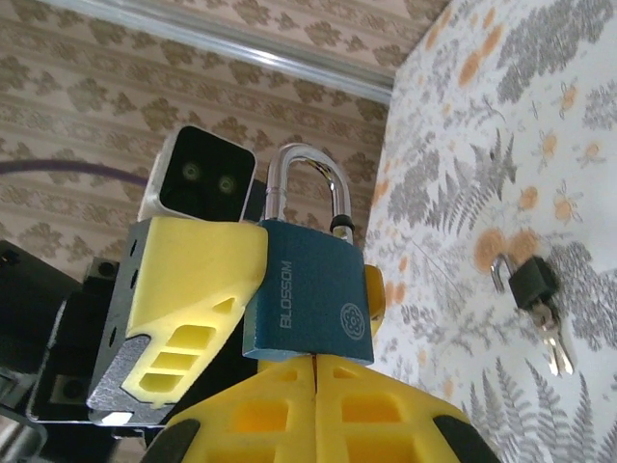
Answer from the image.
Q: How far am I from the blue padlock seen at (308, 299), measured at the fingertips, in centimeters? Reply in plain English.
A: Distance from the fingertips to the blue padlock seen at (308, 299): 1.9 cm.
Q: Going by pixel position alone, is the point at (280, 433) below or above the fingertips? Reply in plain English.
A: In the picture, the point at (280, 433) is below the fingertips.
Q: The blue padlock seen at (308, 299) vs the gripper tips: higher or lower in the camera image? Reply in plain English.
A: In the camera image, the blue padlock seen at (308, 299) appears higher than the gripper tips.
